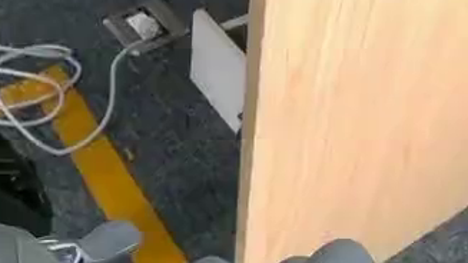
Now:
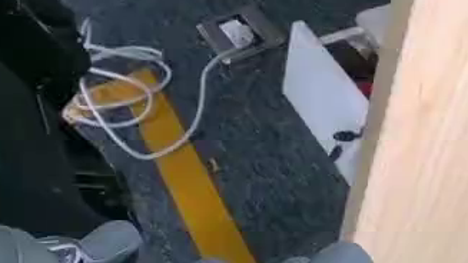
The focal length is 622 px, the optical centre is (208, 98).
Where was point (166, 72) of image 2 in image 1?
[76, 68]
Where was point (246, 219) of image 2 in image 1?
[163, 202]
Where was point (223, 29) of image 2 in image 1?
[130, 22]
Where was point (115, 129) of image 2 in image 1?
[28, 127]
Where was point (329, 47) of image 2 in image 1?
[230, 33]
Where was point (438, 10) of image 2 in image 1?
out of view
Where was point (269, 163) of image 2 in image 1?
[182, 148]
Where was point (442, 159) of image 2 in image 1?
[320, 122]
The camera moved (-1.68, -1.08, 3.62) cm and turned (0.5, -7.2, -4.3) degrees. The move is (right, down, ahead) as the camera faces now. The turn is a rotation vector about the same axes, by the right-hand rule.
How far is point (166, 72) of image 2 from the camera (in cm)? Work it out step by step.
Match in image 1: (76, 68)
Lens distortion: small
Corrected for the turn = (76, 68) rotated by (-0.5, 7.2, 4.3) degrees = (158, 67)
Shift in x = 158 - 166 = -8 px, too small to triangulate
Estimated depth ≈ 104.1 cm
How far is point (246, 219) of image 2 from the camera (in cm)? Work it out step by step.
Match in image 1: (163, 202)
Lens distortion: small
Corrected for the turn = (163, 202) rotated by (-0.5, 7.2, 4.3) degrees = (233, 207)
Shift in x = 233 - 246 = -13 px
Pixels from centre = 233 - 208 = 25 px
Depth = (focal length × move right - pixels from centre × move ahead) / shift = (622 × (-1.68) - 25 × 3.62) / (-13) = (-1044.96 - 90.5) / (-13) = -1135.46 / (-13) = 87.3 cm
